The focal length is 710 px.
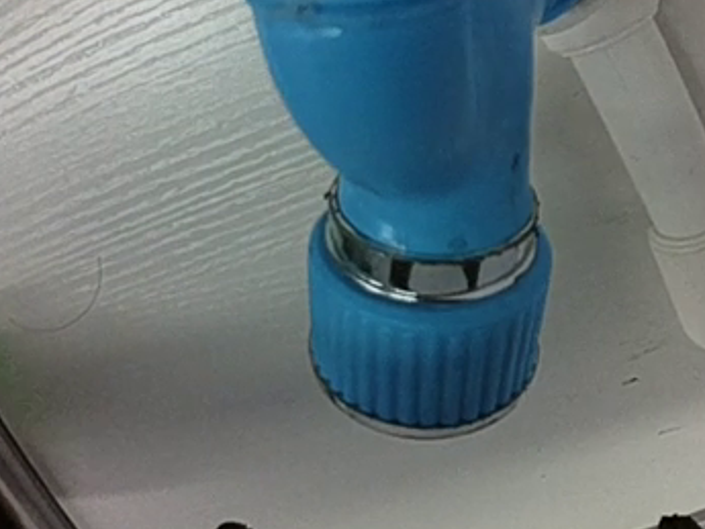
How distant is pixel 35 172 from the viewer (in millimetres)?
217

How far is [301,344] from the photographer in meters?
0.235

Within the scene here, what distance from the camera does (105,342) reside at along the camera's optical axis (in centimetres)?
24.1

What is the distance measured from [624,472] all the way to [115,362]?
0.195 metres

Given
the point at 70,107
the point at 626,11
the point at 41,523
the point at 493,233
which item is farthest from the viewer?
the point at 41,523

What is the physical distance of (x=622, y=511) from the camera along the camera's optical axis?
0.261 meters

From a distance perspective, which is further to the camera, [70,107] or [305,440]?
[305,440]

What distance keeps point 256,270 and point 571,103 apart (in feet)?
0.363

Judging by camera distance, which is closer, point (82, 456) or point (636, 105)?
point (636, 105)

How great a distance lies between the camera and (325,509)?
26.6 cm

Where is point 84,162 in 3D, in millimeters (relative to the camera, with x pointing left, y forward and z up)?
(86, 214, 31)

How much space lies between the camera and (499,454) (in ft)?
0.819

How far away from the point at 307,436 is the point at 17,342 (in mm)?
114

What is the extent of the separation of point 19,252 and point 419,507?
175 mm

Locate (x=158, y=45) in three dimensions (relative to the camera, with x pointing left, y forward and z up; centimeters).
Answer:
(5.9, 19.7, 6.3)

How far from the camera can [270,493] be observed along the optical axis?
0.265 m

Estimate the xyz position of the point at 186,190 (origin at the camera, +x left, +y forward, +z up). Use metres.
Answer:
(0.052, 0.215, 0.022)

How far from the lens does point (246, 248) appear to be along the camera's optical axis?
0.222 metres

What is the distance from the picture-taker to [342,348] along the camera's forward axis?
0.333 feet

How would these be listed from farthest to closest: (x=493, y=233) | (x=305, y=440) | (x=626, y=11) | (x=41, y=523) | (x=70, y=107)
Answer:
(x=41, y=523) > (x=305, y=440) > (x=70, y=107) > (x=626, y=11) > (x=493, y=233)

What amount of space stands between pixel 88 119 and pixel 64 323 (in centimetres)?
7.6

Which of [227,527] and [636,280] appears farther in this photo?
[636,280]

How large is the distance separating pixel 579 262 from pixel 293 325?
0.312ft
